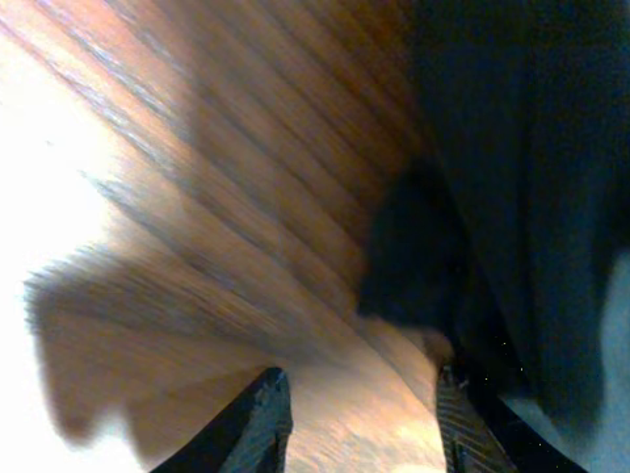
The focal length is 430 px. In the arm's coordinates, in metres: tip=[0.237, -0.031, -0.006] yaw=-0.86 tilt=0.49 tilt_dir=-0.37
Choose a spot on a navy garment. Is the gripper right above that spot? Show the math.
Navy garment: at (600, 103)
Where the gripper would land: (342, 367)
Error right in the picture ≈ 0.044 m
Error up in the picture ≈ 0.061 m
Picture right, in the arm's axes = (cos(yaw), sin(yaw)) = (cos(-0.86), sin(-0.86)) = (0.652, -0.758)
Picture up, in the arm's axes = (-sin(yaw), cos(yaw)) = (0.758, 0.652)
Move = error right · picture right + error up · picture up = 0.044 · (0.652, -0.758) + 0.061 · (0.758, 0.652) = (0.075, 0.006) m
New position = tip + move = (0.237, -0.031) + (0.075, 0.006) = (0.312, -0.025) m
Length of the move = √(0.075² + 0.006²) = 0.075 m
Lined up (within 0.02 m)? 0.075 ≥ 0.02, so no
